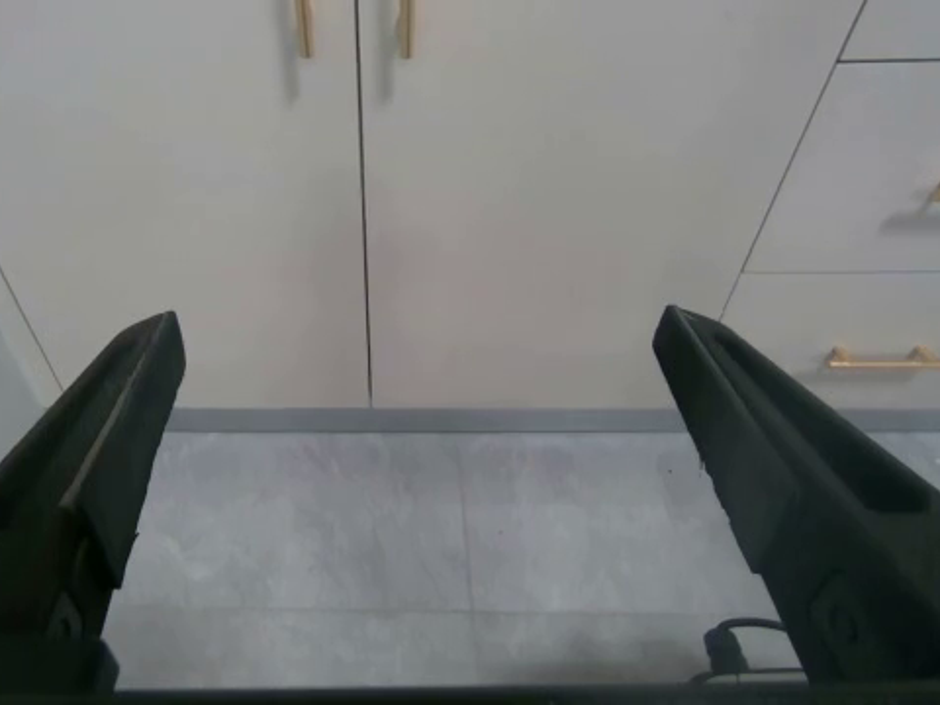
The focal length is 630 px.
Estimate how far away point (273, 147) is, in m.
0.609
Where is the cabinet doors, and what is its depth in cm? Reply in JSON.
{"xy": [535, 196], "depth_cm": 65.0}
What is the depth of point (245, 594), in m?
0.827
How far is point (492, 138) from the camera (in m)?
0.605
